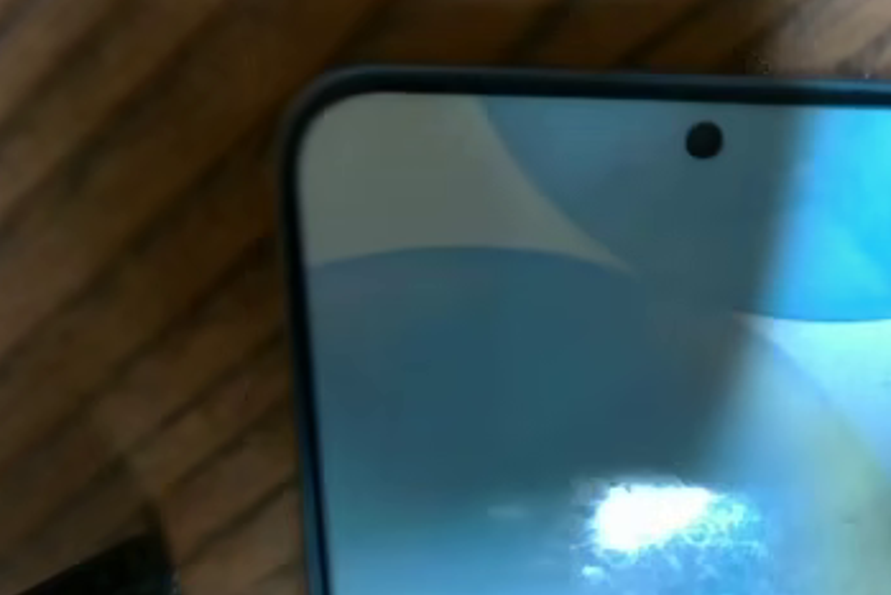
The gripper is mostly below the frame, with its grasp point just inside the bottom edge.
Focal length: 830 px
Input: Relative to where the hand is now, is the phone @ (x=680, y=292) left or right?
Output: Right.
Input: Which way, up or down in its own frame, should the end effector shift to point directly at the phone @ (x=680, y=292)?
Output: Up.
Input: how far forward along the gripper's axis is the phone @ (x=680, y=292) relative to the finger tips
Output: 5 mm.
